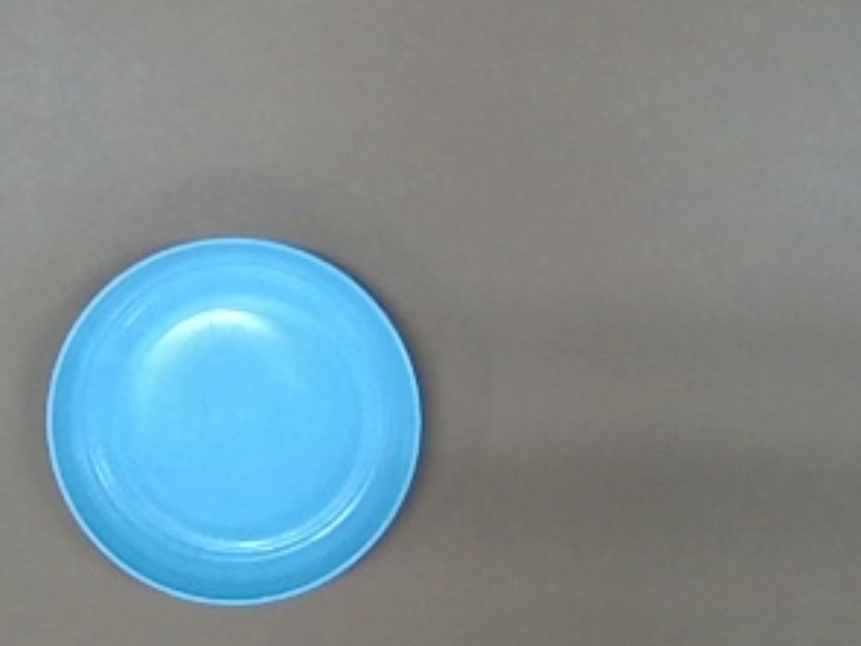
### Can I get the width of the blue plate? Tell me briefly.
About 7.9 inches.

